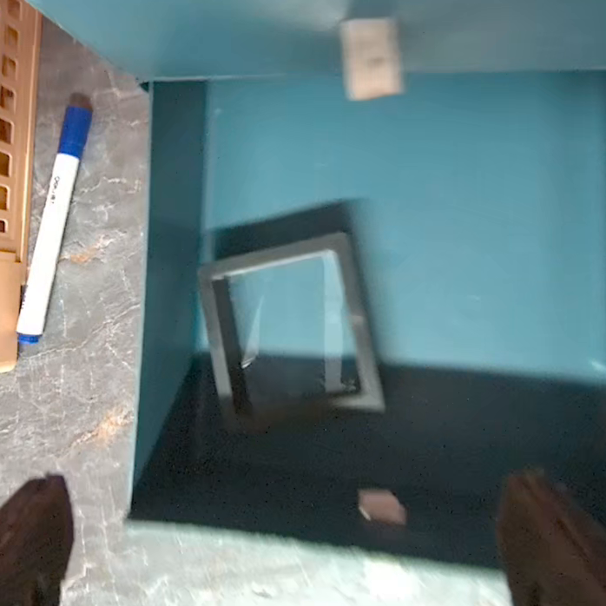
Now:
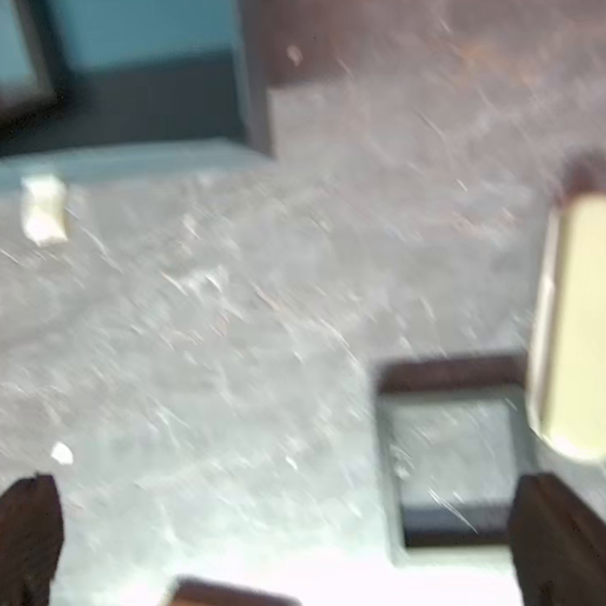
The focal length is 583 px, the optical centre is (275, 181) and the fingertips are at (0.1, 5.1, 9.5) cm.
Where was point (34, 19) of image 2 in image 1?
[357, 303]
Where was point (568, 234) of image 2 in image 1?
out of view
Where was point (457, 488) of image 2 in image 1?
out of view
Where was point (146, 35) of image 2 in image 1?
[480, 339]
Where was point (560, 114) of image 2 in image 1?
out of view
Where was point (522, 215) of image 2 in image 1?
out of view
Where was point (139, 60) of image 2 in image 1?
[469, 366]
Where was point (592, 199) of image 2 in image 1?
out of view
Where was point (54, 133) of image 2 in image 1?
[369, 431]
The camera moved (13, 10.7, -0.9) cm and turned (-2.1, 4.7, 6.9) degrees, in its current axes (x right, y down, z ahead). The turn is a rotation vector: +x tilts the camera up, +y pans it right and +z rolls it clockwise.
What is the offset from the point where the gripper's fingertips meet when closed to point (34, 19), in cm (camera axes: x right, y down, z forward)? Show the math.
In image 1: (357, 303)
Lens distortion: small
Without the rotation = (357, 303) rotated by (2.1, -4.7, -6.9) degrees = (321, 272)
Parallax in x = 321 - 34 = 287 px
Pixels from centre = 321 - 275 = 46 px
Depth = (focal length * move right - pixels from centre * move ahead) / parallax = (583 * 13 - 46 * (-0.9)) / 287 = (7579 - (-41.4)) / 287 = 7620.4 / 287 = 26.6 cm
Right of the camera ≈ -11.0 cm
Down from the camera ≈ -6.9 cm
Offset = (right, down, depth) - fingertips = (-11.0, -6.9, 26.6) - (0.1, 5.1, 9.5) = (-11.1, -12.0, 17.1) cm
Between the fingers? no
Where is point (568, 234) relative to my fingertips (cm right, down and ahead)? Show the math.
In image 1: out of view, so can't triangulate
Depth ≈ 25.5 cm
Right of the camera = (x - centre x) * depth / focal length = (568 - 275) * 25.5 / 583 = 12.8 cm
Down from the camera = (y - centre y) * depth / focal length = (234 - 181) * 25.5 / 583 = 2.3 cm
Offset = (right, down, depth) - fingertips = (12.8, 2.3, 25.5) - (0.1, 5.1, 9.5) = (12.7, -2.8, 16.0) cm
Between the fingers? no
